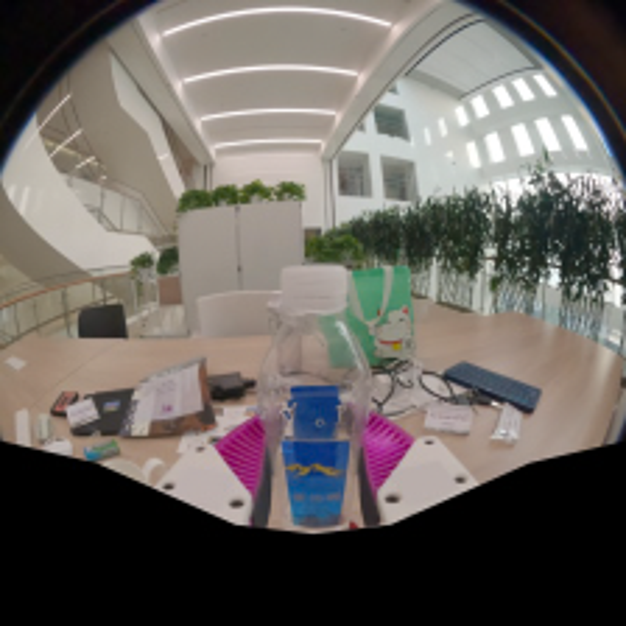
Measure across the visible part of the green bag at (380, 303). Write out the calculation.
Actual span ≈ 23.9 cm
Edges: (380, 269), (380, 361)
Span in pixels = 361 - 269 = 92 px
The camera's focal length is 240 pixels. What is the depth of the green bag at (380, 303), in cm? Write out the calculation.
Distance from the camera = focal length · actual span / span in pixels = 240 · 23.9 / 92 = 62.3 cm
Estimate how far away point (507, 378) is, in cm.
44.4
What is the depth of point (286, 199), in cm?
281.8
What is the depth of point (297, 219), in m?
2.773
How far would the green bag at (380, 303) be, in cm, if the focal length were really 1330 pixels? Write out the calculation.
Distance from the camera = focal length · actual span / span in pixels = 1330 · 23.9 / 92 = 345.5 cm
